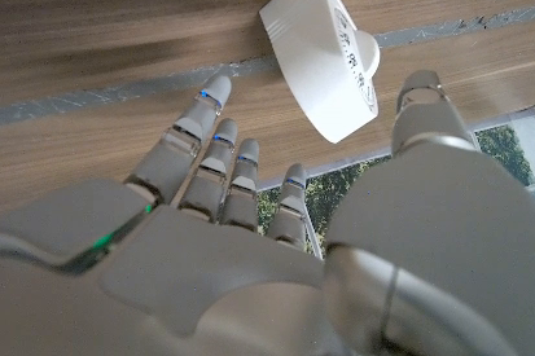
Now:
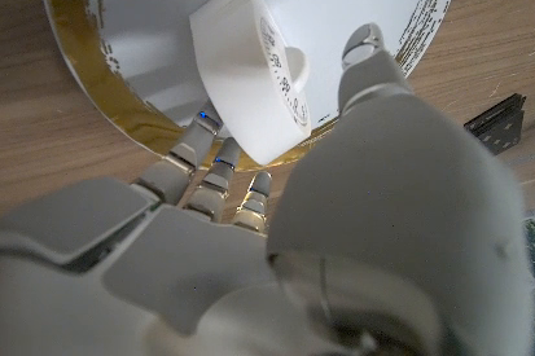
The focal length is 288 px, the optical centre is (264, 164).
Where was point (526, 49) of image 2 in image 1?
out of view
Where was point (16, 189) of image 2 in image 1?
out of view
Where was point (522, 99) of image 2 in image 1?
out of view
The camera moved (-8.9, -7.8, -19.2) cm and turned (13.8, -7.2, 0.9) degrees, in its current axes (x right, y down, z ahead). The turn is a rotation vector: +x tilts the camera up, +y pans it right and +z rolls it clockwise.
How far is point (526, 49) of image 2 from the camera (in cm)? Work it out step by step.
Same point in image 1: out of view, so can't triangulate
Depth by eye ≈ 29.2 cm
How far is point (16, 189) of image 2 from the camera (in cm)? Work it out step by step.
Same point in image 1: out of view, so can't triangulate
Depth by eye ≈ 24.1 cm
